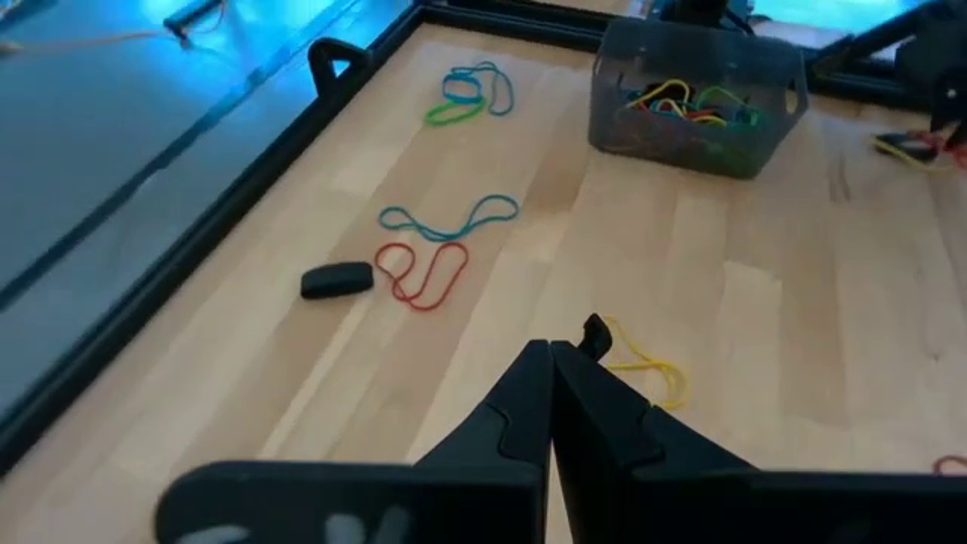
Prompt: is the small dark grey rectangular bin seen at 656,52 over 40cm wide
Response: no

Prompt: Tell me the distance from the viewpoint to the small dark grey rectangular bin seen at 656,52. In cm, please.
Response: 54.4cm

